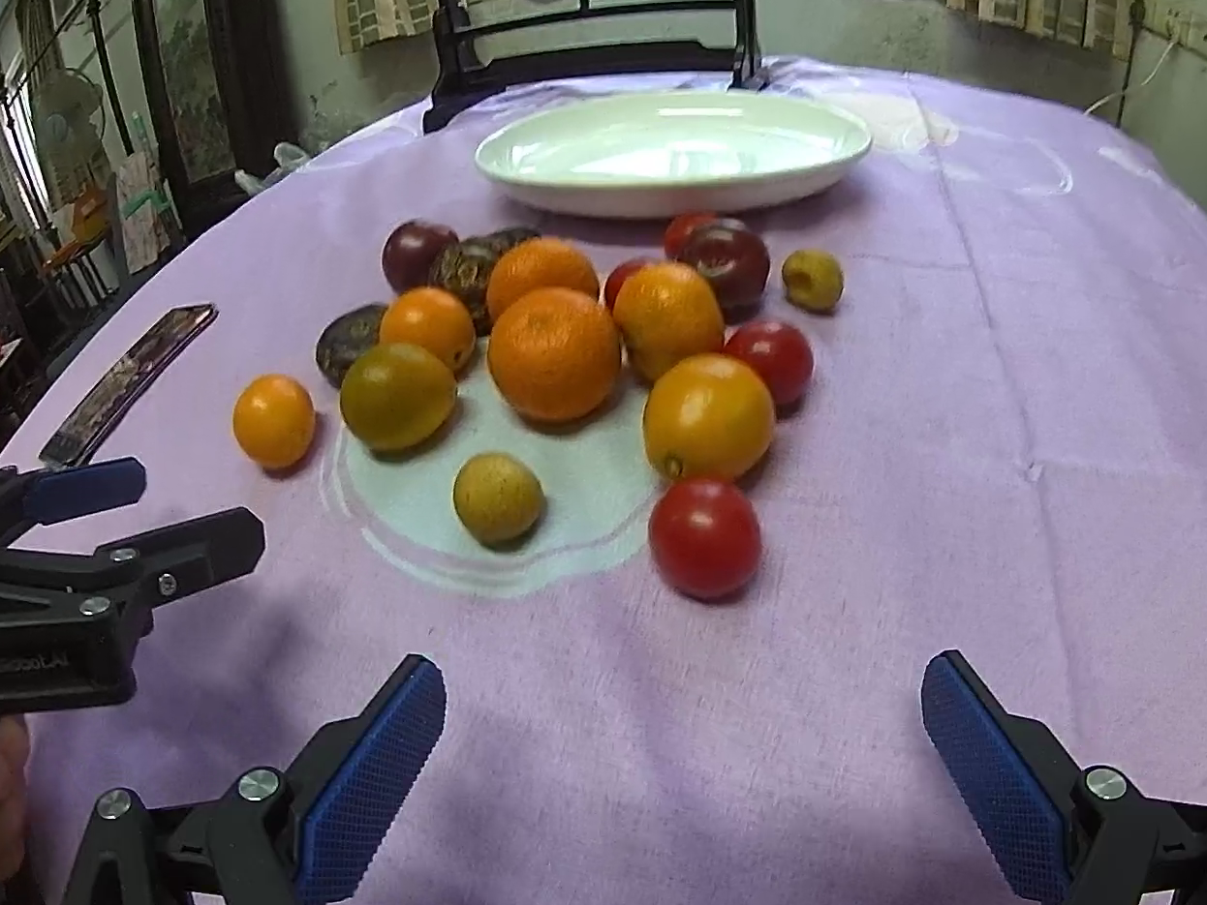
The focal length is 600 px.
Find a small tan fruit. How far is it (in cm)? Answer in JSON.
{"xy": [498, 498], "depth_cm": 15.7}
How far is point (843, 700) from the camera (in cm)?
13.2
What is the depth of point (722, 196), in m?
0.262
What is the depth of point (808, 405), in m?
0.201
